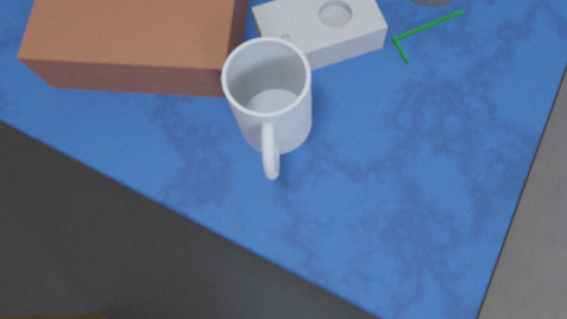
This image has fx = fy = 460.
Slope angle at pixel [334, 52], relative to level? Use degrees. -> 90°
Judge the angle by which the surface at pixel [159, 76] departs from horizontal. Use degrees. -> 90°
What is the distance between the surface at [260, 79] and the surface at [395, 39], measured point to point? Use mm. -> 147 millimeters
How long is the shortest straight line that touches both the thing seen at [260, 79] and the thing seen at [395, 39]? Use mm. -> 108 millimeters
